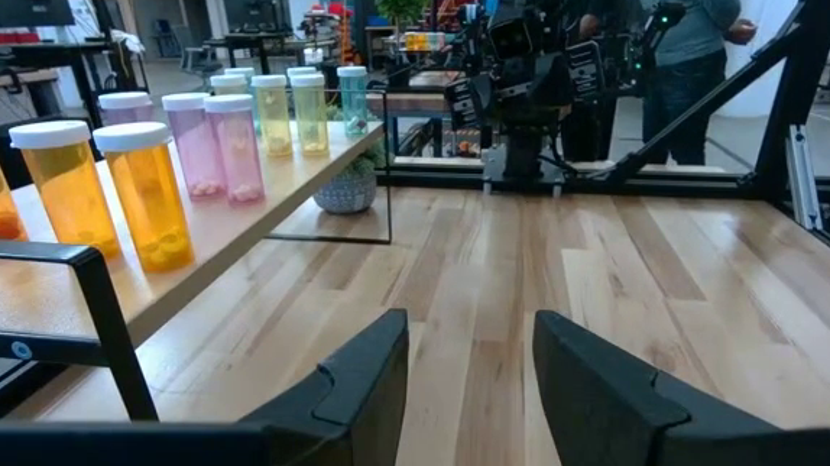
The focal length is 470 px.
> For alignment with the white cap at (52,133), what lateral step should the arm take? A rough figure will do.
17 cm left
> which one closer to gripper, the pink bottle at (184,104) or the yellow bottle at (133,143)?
the yellow bottle
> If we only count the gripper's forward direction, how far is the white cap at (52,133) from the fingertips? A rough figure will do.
9 cm
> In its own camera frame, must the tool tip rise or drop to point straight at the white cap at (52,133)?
up
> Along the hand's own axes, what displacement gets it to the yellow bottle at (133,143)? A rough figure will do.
13 cm left, 3 cm up, 9 cm forward
